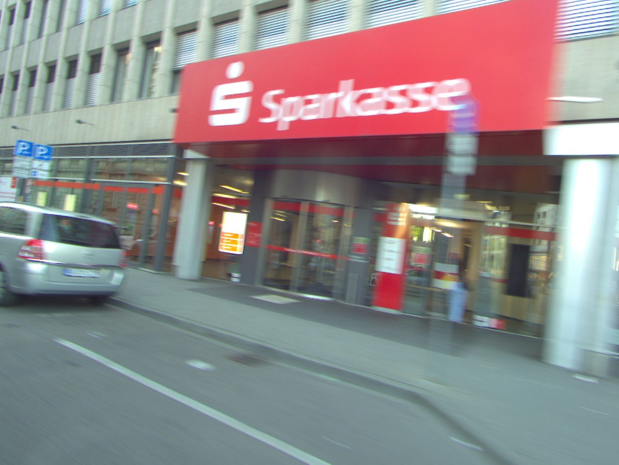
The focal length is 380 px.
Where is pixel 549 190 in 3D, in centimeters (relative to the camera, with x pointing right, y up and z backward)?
(561, 95, -876)

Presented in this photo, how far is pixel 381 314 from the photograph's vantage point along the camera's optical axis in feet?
30.4

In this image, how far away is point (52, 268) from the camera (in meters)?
5.99

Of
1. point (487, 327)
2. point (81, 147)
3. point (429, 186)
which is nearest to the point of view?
point (487, 327)

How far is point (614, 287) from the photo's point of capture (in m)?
5.89

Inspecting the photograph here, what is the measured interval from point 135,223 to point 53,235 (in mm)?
10322

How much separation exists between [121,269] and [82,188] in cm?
887

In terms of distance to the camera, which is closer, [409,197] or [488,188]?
[488,188]

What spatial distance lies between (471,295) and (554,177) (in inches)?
201

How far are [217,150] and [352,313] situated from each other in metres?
5.11

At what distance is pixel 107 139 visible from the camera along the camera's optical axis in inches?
536

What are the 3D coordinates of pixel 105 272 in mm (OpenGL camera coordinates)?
(-3500, -667, -6655)

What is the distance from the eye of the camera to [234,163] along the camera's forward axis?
11039 mm

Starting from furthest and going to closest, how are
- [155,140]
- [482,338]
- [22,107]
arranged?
[22,107] > [155,140] > [482,338]

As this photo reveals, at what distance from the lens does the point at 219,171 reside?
12704 mm

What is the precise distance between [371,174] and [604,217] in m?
5.06

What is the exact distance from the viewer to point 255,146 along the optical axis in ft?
28.8

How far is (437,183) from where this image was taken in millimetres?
9840

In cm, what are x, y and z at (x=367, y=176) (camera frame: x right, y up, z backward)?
(157, 145, -1033)

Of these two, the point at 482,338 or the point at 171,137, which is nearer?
the point at 482,338

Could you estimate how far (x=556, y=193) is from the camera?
8997 millimetres

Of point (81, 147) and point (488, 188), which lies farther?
point (81, 147)

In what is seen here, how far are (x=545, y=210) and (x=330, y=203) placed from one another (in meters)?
6.58
